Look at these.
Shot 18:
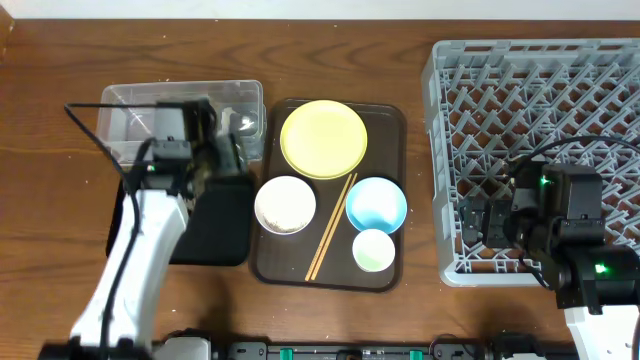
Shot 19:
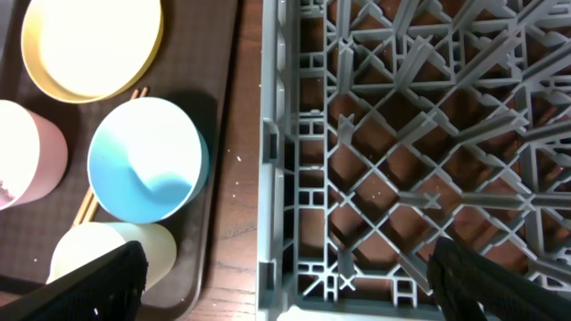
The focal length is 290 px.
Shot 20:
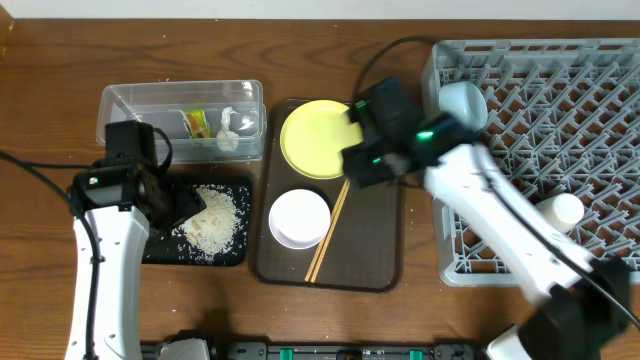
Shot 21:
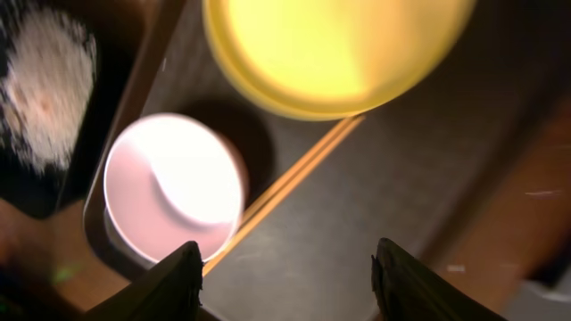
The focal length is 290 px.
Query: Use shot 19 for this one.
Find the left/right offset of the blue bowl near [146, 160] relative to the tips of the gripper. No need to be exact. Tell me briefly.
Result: Approximately 15 cm to the left.
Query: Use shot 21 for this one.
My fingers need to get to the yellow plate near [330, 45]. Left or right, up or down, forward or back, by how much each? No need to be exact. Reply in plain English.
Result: 4 cm to the right, 6 cm up and 17 cm forward, gripper frame.
